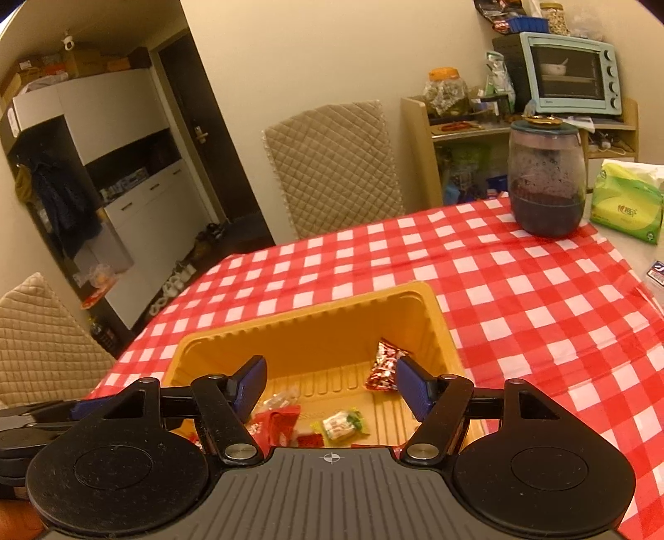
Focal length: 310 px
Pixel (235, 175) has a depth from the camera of 2933 millimetres.
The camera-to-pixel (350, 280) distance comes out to 426 millimetres.
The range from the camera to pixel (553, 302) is 285 millimetres.
